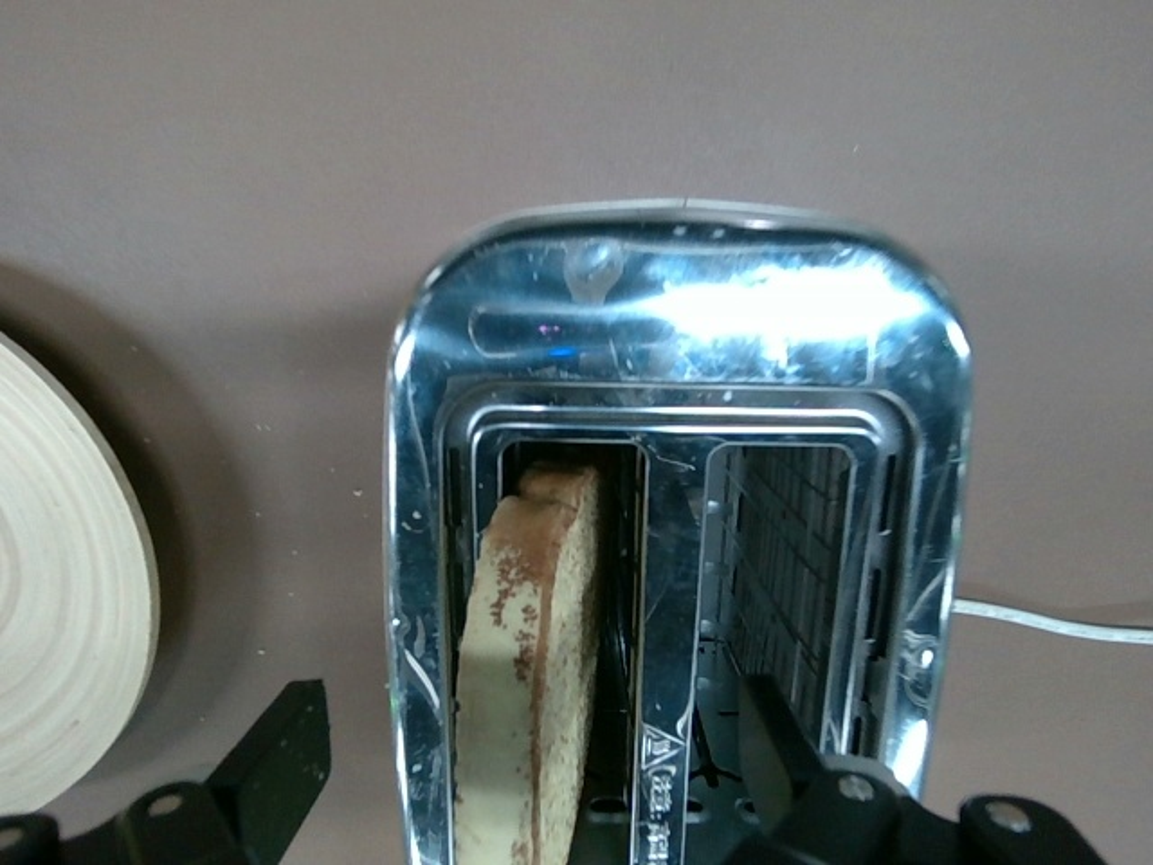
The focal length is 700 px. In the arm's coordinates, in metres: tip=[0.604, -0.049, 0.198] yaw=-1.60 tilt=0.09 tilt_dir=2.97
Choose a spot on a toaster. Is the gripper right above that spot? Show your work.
Toaster: at (762, 364)
Going straight down, the gripper lands at: (534, 689)
Gap right in the picture ~ 0.055 m
Gap up in the picture ~ 0.074 m
Picture right, in the arm's axes = (cos(yaw), sin(yaw)) = (cos(-1.60), sin(-1.60)) = (-0.029, -1.000)
Picture up, in the arm's axes = (-sin(yaw), cos(yaw)) = (1.000, -0.029)
Move = gap right * picture right + gap up * picture up = 0.055 * (-0.029, -1.000) + 0.074 * (1.000, -0.029) = (0.072, -0.057) m
Goal = tip + move = (0.604, -0.049) + (0.072, -0.057) = (0.676, -0.106) m
Length of the move = sqrt(0.072**2 + (-0.057)**2) = 0.092 m
Lined up (within 0.02 m)? 0.092 >= 0.02, so no
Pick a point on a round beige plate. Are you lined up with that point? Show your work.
Round beige plate: at (78, 566)
Going straight down, the gripper lands at: (534, 689)
Gap right in the picture ~ -0.241 m
Gap up in the picture ~ -0.041 m (as if seen from straight overhead; perspective puts the point's pixel above the landing spot)
Picture right, in the arm's axes = (cos(yaw), sin(yaw)) = (cos(-1.60), sin(-1.60)) = (-0.029, -1.000)
Picture up, in the arm's axes = (-sin(yaw), cos(yaw)) = (1.000, -0.029)
Move = gap right * picture right + gap up * picture up = -0.241 * (-0.029, -1.000) + (-0.041) * (1.000, -0.029) = (-0.034, 0.242) m
Goal = tip + move = (0.604, -0.049) + (-0.034, 0.242) = (0.570, 0.193) m
Length of the move = sqrt((-0.034)**2 + 0.242**2) = 0.244 m
Lined up (within 0.02 m)? 0.244 >= 0.02, so no
